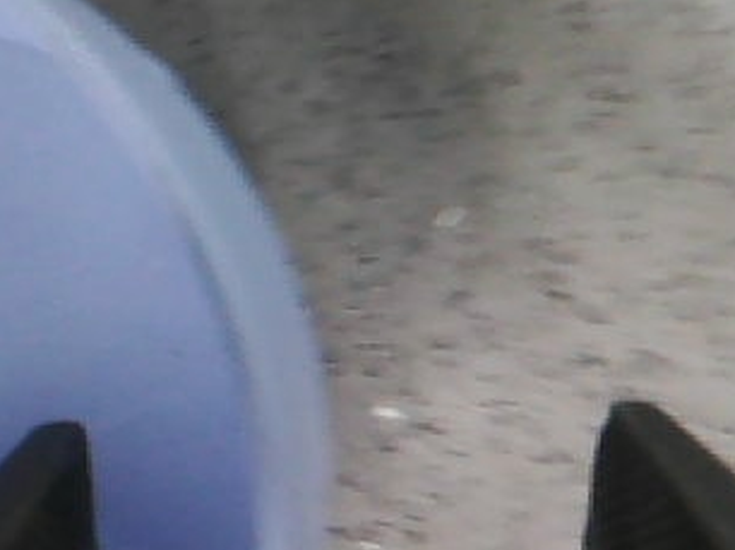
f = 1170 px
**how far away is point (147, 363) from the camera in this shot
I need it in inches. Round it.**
8

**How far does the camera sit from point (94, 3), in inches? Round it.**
8

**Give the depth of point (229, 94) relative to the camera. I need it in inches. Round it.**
8

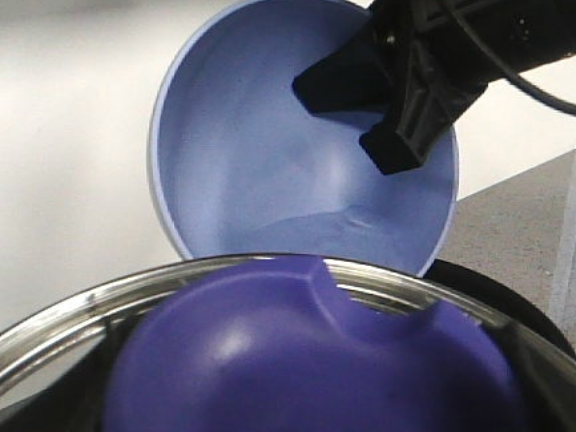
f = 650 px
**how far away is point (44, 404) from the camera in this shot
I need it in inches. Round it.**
3

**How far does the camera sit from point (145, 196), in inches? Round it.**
19

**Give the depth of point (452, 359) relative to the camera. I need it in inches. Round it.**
4

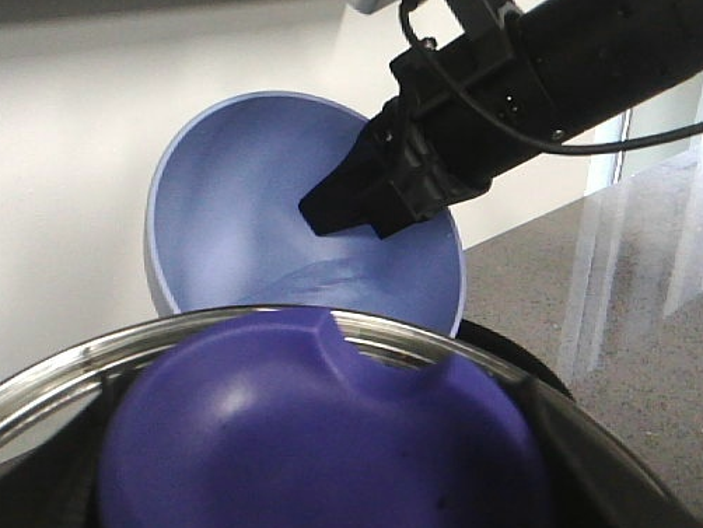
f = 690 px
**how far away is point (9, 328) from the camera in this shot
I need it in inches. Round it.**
17

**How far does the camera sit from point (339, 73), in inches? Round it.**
21

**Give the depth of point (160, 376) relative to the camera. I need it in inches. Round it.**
4

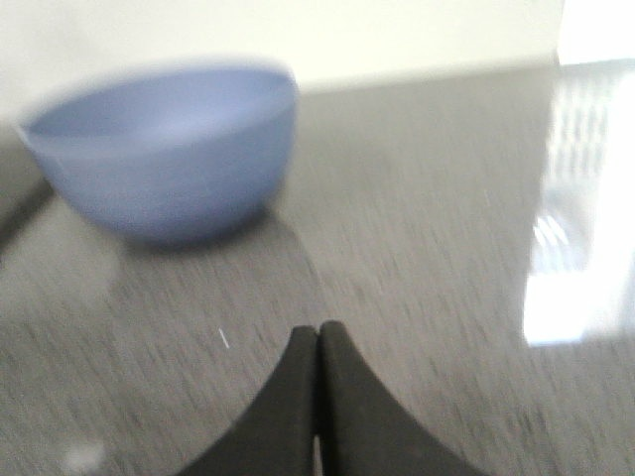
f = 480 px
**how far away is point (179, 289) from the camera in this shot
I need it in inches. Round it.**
10

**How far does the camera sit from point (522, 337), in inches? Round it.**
8

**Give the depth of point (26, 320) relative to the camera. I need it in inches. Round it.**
9

